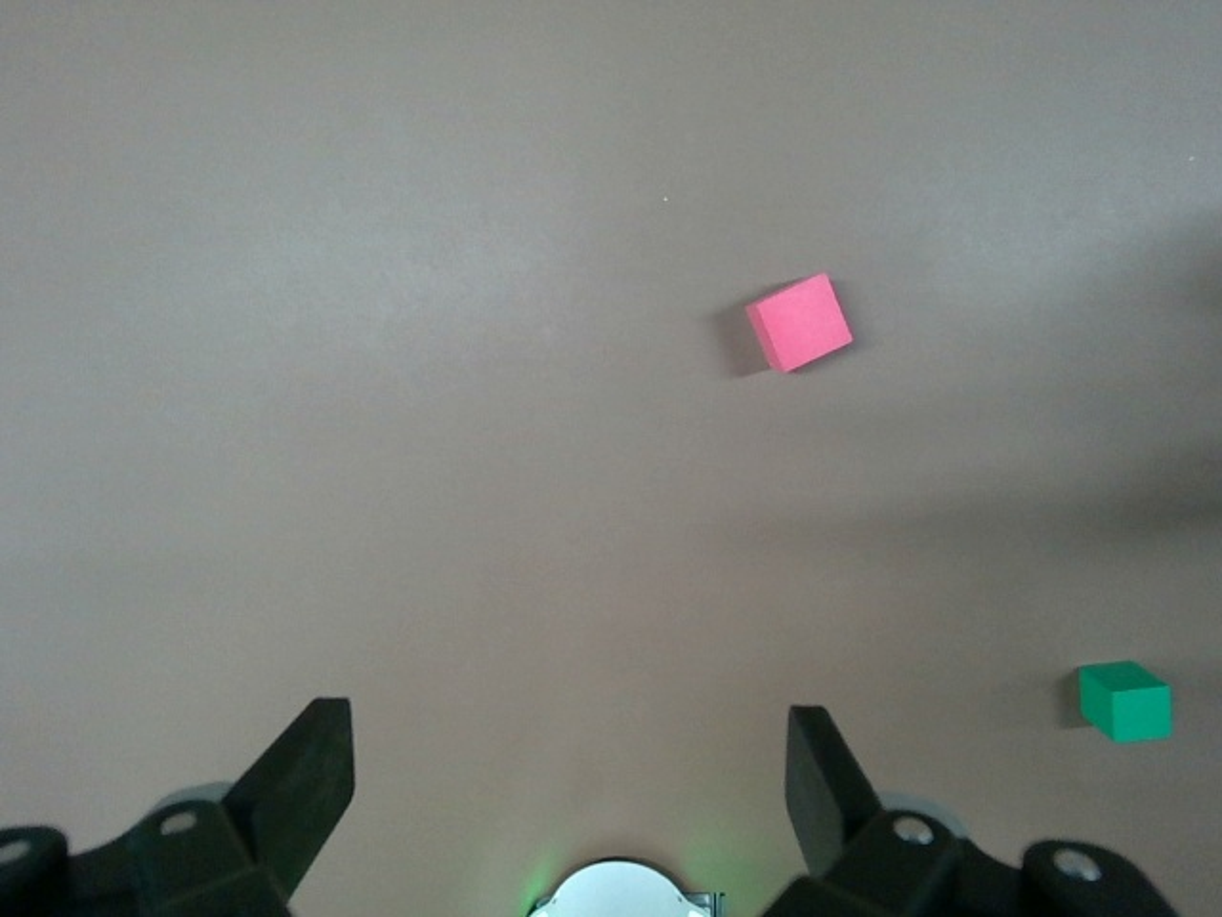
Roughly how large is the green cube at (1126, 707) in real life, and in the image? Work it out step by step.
Actual size ≈ 7.1 cm
Edge pixels: (1123, 661), (1129, 741)
Size in pixels = √((1129 - 1123)² + (741 - 661)²) = 80 px
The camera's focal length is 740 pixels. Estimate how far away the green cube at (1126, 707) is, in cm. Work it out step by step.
Distance from the camera = focal length × actual size / size in pixels = 740 × 7.1 / 80 = 65.7 cm
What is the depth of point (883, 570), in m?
0.68
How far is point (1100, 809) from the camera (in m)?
0.72
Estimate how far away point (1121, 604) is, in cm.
67.8
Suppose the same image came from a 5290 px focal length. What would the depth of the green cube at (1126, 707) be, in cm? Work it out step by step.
Distance from the camera = focal length × actual size / size in pixels = 5290 × 7.1 / 80 = 469.5 cm
